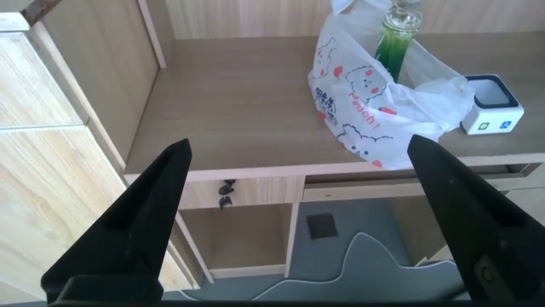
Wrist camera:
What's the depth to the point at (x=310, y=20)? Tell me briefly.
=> About 28.7 inches from the camera.
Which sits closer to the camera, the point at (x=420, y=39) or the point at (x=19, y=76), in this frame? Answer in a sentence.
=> The point at (x=19, y=76) is closest.
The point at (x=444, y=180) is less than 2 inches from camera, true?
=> Nope
